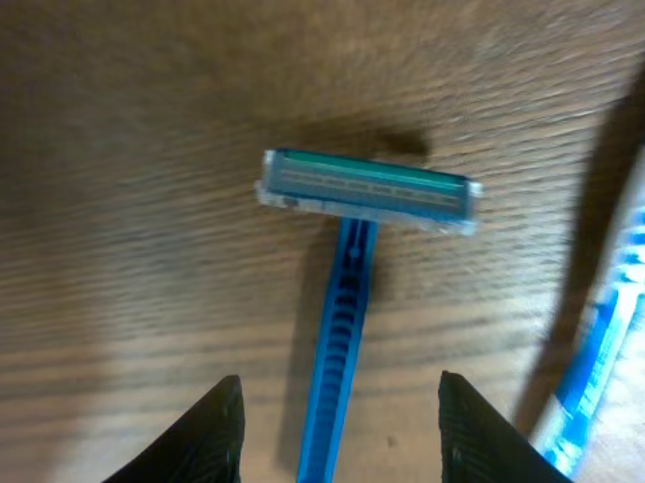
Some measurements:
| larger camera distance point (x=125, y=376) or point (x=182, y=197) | Point (x=125, y=376) |
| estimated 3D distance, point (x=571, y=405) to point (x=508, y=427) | 6cm |
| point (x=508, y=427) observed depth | 7cm |
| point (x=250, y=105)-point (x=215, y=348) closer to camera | Point (x=250, y=105) |
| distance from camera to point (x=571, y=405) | 11cm |
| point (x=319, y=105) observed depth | 10cm |
